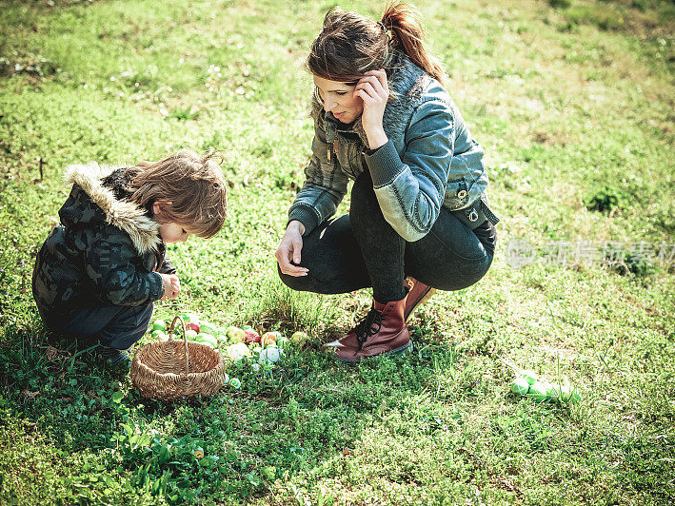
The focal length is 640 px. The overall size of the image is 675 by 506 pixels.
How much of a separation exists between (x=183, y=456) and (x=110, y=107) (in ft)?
11.6

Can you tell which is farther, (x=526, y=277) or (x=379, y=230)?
(x=526, y=277)

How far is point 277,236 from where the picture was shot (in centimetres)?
424

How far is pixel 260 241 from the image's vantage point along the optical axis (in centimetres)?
416

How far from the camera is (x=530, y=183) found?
17.4 feet

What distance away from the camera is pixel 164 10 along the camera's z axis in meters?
6.86

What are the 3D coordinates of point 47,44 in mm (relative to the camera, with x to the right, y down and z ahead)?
(-2660, -1914, 5861)

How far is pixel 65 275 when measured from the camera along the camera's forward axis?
284 centimetres

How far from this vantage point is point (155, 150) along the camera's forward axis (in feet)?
15.5

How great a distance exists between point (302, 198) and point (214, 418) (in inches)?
46.9

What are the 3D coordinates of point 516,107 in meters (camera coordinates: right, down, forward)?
(1.84, -1.50, 6.58)

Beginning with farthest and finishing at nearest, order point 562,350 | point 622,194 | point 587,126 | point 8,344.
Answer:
1. point 587,126
2. point 622,194
3. point 562,350
4. point 8,344

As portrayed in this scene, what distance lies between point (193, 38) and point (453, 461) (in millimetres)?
5106

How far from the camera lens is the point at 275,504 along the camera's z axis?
98.9 inches

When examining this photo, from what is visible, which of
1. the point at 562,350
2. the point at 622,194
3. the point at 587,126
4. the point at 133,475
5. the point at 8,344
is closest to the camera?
the point at 133,475

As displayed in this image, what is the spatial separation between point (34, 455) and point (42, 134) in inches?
117

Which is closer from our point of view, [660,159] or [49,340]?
[49,340]

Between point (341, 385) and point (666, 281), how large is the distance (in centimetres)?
269

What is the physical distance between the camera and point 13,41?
581 centimetres

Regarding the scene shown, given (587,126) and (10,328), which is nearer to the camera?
(10,328)

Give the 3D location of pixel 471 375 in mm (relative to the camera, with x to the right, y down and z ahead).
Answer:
(695, 633, 3310)

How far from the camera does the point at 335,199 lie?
3.41m

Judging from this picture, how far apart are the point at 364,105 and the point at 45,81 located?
3.82 metres
